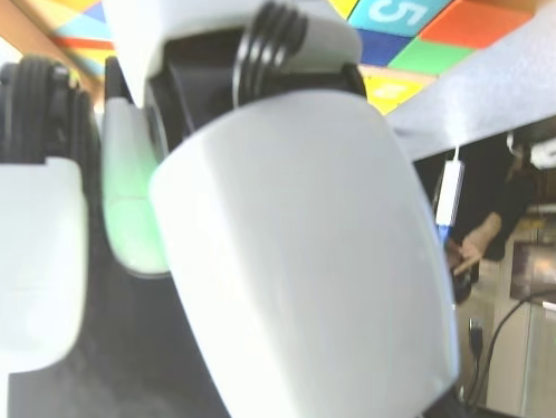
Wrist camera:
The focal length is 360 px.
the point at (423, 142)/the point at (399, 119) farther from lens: The point at (423, 142)
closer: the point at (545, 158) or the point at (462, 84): The point at (462, 84)
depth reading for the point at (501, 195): 129.9 cm
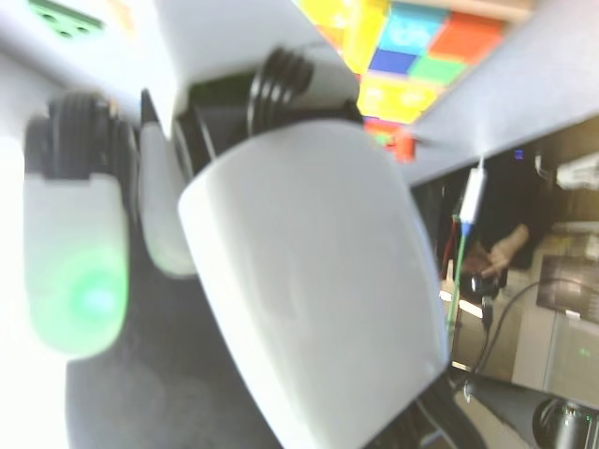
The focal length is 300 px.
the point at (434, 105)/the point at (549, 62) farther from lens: The point at (434, 105)
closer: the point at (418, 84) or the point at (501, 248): The point at (418, 84)
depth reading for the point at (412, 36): 16.1 cm
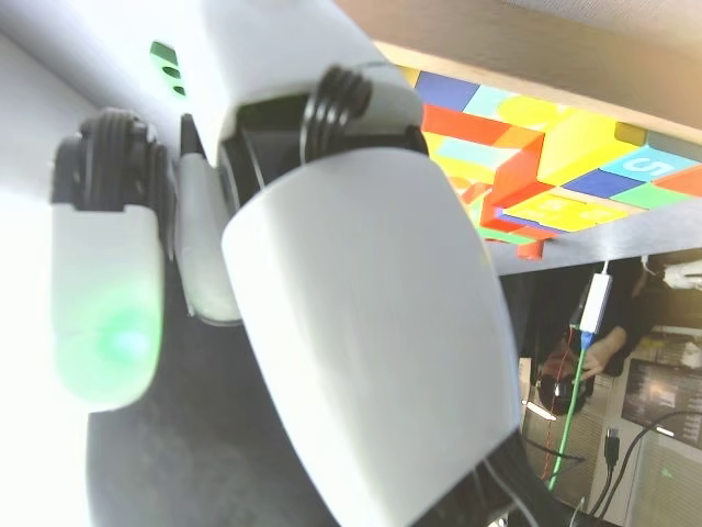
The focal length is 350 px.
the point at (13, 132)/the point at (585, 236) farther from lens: The point at (585, 236)
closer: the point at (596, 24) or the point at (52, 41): The point at (596, 24)
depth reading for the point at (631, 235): 36.3 cm
